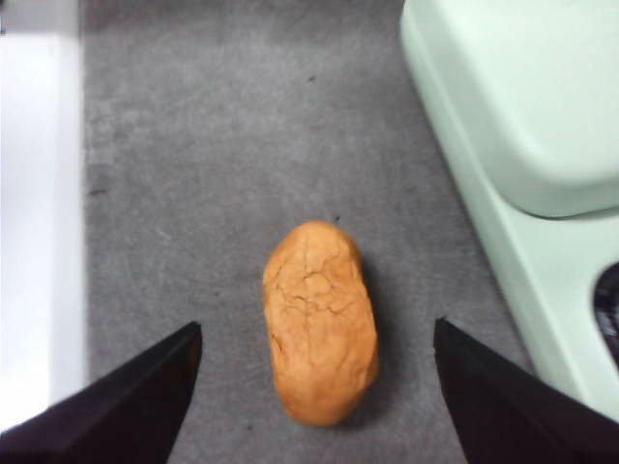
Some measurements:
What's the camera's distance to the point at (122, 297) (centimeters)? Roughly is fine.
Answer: The point at (122, 297) sits about 24 cm away.
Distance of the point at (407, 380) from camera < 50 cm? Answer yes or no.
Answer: yes
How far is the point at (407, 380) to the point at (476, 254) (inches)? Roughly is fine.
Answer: I'd say 3 in.
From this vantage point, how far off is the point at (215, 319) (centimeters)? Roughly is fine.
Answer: Maybe 23 cm.
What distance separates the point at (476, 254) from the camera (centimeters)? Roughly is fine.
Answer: Maybe 25 cm.
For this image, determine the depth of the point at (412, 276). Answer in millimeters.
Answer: Roughly 246 mm.
